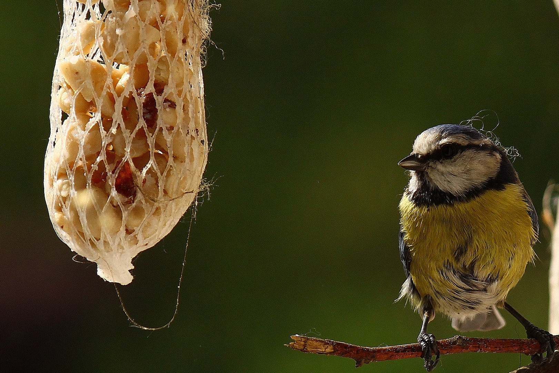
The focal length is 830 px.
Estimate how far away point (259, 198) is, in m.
0.477
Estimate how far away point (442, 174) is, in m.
0.324
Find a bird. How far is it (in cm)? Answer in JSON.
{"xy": [465, 233], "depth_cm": 32.4}
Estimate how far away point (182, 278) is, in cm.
45.3
